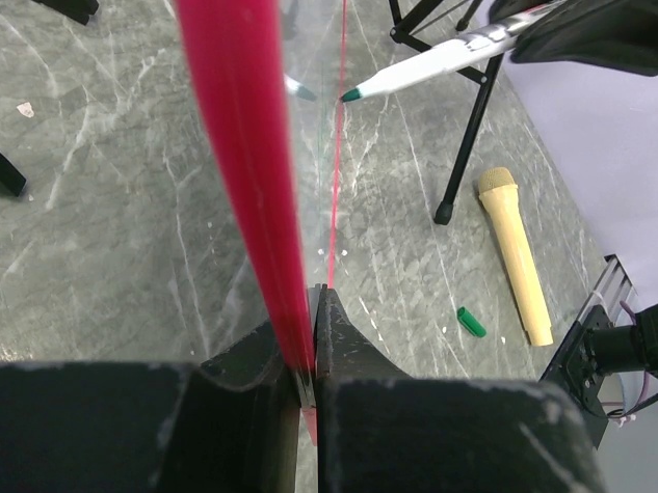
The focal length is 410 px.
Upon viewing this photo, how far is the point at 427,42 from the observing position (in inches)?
24.40

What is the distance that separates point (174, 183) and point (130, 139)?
4.3 cm

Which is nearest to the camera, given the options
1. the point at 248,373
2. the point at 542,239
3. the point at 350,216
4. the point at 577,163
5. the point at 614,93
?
the point at 248,373

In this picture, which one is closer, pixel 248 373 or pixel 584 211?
pixel 248 373

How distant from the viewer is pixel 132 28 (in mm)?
323

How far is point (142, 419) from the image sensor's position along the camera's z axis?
32 mm

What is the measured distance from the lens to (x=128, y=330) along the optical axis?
25.2 centimetres

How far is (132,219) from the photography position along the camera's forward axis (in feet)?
0.904

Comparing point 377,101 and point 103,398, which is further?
point 377,101

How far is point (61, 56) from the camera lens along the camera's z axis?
0.283 meters

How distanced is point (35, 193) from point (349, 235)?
0.247 metres

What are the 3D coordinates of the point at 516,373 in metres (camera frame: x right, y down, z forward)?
(0.222, 0.150, 0.477)

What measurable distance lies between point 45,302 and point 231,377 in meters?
0.217

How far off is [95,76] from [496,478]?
0.349 m

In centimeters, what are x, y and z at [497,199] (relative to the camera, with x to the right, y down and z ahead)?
(21.7, -6.0, 52.3)

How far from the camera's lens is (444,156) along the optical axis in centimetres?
53.8

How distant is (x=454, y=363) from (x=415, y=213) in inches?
6.62

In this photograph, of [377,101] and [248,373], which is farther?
[377,101]

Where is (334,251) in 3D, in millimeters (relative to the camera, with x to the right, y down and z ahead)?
(5, 5, 373)

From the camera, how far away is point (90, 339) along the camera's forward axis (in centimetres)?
23.9

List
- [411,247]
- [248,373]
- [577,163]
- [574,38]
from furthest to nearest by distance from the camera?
[577,163] → [411,247] → [574,38] → [248,373]

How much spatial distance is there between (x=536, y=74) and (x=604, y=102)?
13.0cm

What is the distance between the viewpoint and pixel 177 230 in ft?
0.956
